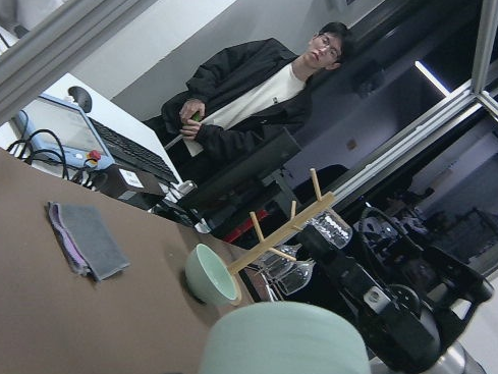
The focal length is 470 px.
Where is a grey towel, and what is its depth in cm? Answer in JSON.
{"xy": [90, 248], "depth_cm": 69.9}
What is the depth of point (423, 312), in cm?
48.6
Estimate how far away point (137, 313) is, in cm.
71.3
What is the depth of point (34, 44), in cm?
54.9
